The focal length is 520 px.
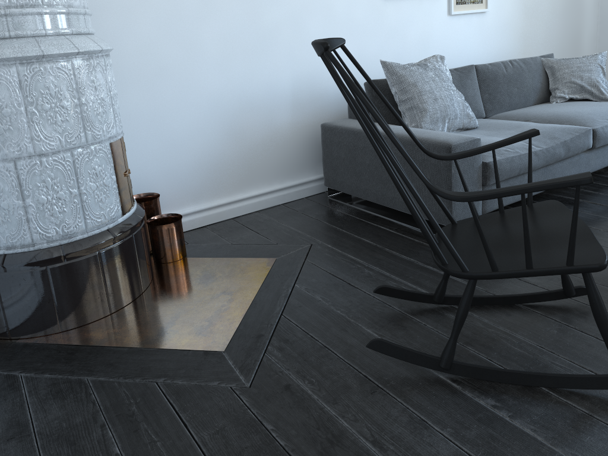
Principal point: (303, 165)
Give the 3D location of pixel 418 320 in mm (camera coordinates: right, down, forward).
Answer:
(410, 552, 1867)

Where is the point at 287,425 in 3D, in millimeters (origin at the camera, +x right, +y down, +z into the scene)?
(-44, 705, 1419)

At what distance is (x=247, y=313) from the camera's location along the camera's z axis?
6.61 feet

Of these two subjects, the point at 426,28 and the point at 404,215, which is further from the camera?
the point at 426,28

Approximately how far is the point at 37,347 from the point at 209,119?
145 cm

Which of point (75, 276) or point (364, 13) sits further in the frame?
point (364, 13)

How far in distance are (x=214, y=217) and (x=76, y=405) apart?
4.99ft

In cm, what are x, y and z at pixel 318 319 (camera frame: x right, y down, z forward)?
(5, 57, 193)

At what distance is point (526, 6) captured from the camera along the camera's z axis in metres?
4.36

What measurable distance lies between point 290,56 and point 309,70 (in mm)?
158

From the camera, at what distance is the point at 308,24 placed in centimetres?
320

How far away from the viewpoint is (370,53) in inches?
138

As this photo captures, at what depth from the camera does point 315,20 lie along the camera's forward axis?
322cm

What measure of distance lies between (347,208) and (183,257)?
102 cm

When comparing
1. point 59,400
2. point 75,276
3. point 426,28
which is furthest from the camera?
point 426,28

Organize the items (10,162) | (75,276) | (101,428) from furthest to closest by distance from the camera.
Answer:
(75,276), (10,162), (101,428)

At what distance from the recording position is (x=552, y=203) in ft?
5.87

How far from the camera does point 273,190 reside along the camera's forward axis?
3.22m

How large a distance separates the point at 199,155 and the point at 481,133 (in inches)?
63.4

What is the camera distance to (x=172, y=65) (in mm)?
2767

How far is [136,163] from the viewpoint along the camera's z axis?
9.00 feet

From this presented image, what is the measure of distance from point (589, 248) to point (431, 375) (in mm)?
584

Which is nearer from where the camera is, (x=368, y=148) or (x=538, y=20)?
(x=368, y=148)
